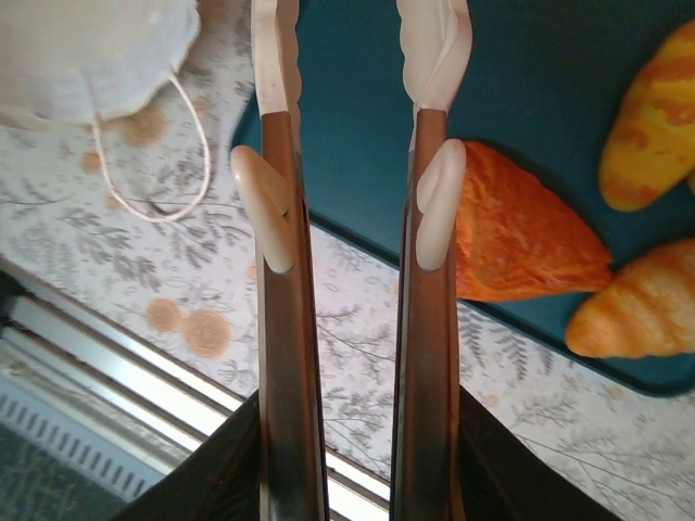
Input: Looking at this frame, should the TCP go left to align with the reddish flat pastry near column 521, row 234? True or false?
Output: false
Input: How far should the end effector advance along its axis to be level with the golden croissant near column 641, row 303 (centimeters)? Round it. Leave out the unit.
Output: 15
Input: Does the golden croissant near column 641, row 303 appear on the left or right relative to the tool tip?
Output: right
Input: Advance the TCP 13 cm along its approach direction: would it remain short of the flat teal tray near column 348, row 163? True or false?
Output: true
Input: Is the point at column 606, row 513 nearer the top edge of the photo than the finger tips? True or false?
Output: false
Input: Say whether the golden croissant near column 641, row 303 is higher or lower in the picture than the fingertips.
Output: higher
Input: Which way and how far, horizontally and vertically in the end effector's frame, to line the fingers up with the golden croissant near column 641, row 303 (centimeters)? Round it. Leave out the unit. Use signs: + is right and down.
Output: (18, 7)
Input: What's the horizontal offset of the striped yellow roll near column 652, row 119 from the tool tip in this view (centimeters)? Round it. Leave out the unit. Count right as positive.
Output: 18
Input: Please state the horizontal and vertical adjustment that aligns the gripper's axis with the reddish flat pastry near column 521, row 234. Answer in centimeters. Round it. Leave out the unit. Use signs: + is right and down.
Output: (10, 3)
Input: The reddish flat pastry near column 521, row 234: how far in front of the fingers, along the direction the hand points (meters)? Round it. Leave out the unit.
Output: 0.17
